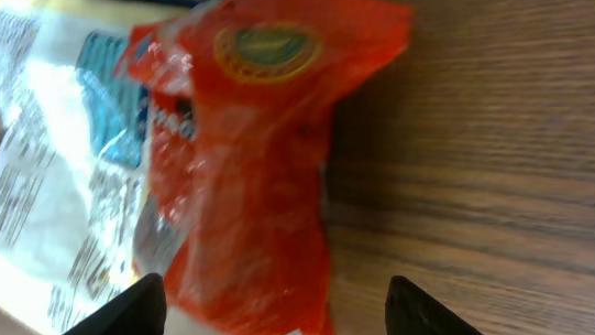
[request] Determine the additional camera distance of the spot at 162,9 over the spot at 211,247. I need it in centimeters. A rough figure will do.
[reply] 4 centimeters.
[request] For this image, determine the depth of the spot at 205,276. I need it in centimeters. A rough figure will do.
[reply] 11 centimeters.
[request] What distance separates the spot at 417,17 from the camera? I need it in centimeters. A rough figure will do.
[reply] 13 centimeters.
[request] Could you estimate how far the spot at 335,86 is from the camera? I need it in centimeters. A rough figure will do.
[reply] 10 centimeters.
